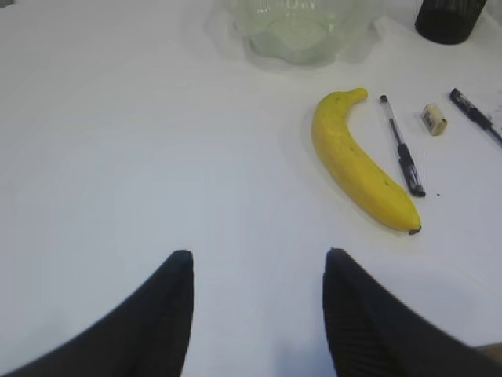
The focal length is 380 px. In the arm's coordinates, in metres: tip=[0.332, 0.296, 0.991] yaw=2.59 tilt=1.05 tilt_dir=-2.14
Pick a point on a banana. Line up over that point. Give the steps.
Banana: at (356, 160)
Spot straight below the gripper: below the image
Gap right in the image ≈ 0.107 m
Gap up in the image ≈ 0.203 m
Image right, in the arm's axes = (cos(yaw), sin(yaw)) = (cos(2.59), sin(2.59)) = (-0.852, 0.524)
Image up, in the arm's axes = (-sin(yaw), cos(yaw)) = (-0.524, -0.852)
Move = gap right * image right + gap up * image up = 0.107 * (-0.852, 0.524) + 0.203 * (-0.524, -0.852) = (-0.198, -0.117) m
New position = tip + move = (0.332, 0.296) + (-0.198, -0.117) = (0.134, 0.179) m
Length of the move = sqrt((-0.198)^2 + (-0.117)^2) = 0.230 m
Lined up before moving (within 0.02 m)? 0.230 >= 0.02, so no
